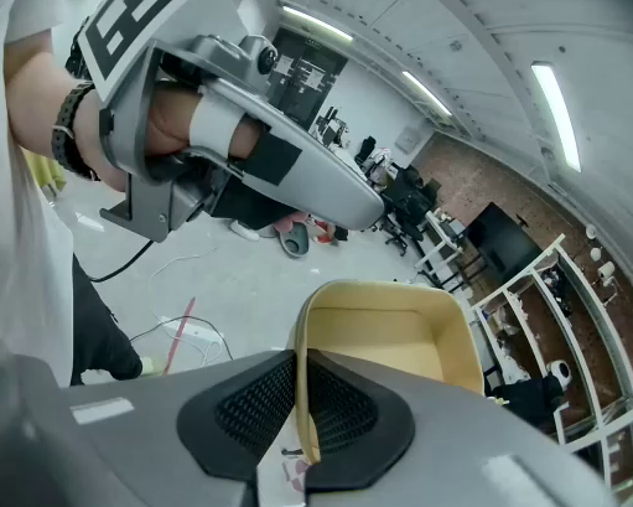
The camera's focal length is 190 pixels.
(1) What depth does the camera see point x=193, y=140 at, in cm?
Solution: around 9.4 centimetres
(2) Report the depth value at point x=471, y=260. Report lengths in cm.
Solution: around 248.6 centimetres
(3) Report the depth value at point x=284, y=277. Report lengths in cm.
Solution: around 148.9 centimetres
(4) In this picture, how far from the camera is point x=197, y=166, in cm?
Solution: around 11.5 centimetres
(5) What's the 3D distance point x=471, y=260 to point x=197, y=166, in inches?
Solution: around 136.2 inches
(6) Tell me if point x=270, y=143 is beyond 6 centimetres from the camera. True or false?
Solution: true
